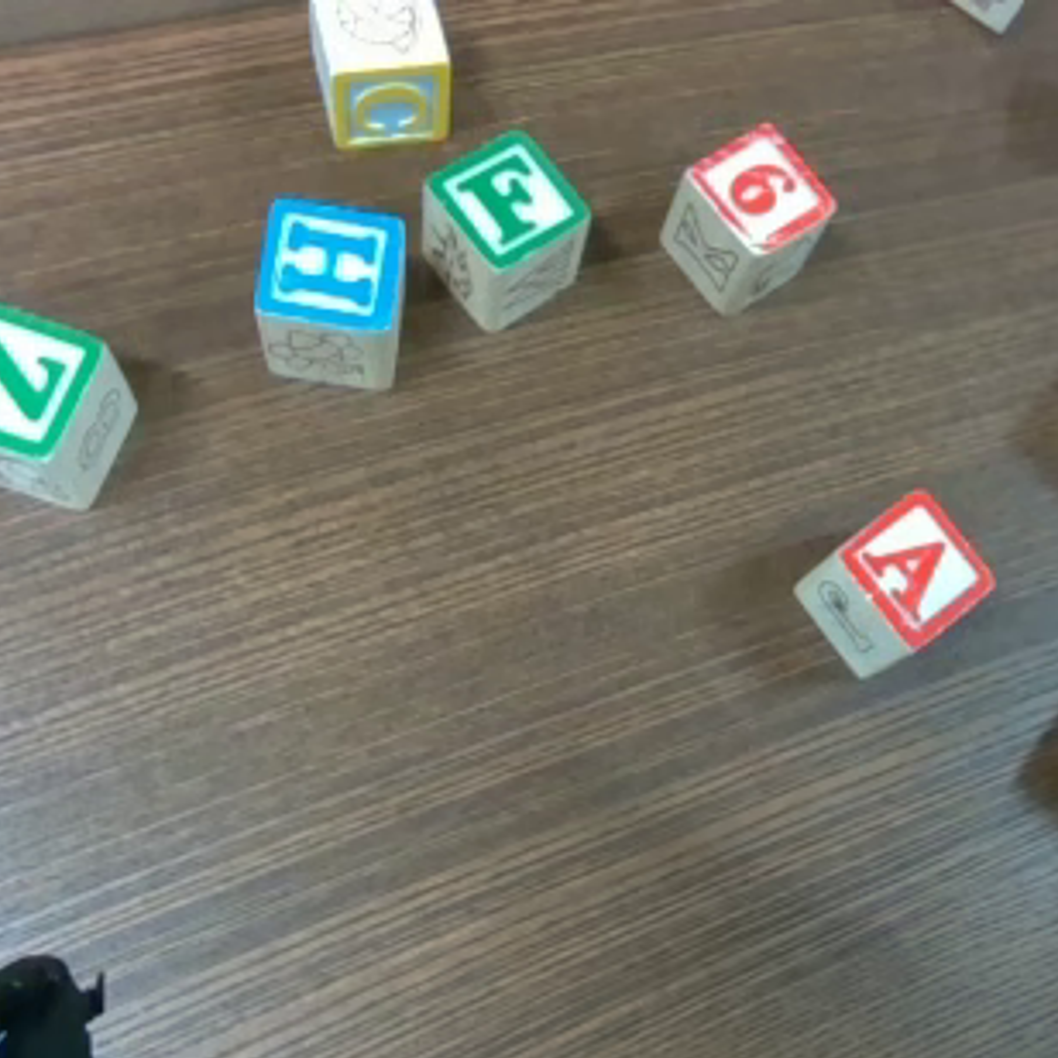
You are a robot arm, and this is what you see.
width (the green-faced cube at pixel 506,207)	4 centimeters
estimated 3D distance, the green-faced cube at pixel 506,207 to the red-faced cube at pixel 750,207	6 centimeters
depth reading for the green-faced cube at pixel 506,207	26 centimeters
